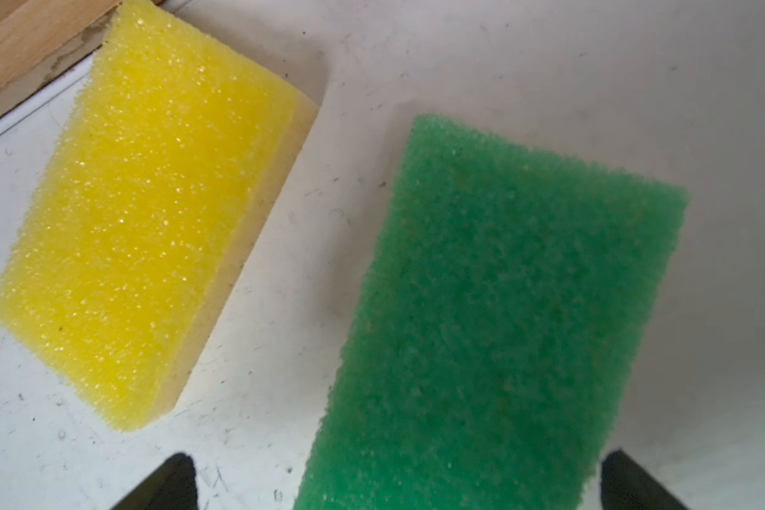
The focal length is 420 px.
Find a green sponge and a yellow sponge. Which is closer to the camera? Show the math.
Green sponge: at (526, 244), depth ≈ 10.3 cm
Yellow sponge: at (186, 131), depth ≈ 12.4 cm
Compare the depths: 10.3 < 12.4
Answer: green sponge
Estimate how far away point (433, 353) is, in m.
0.110
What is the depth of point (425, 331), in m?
0.110
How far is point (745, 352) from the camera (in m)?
0.106
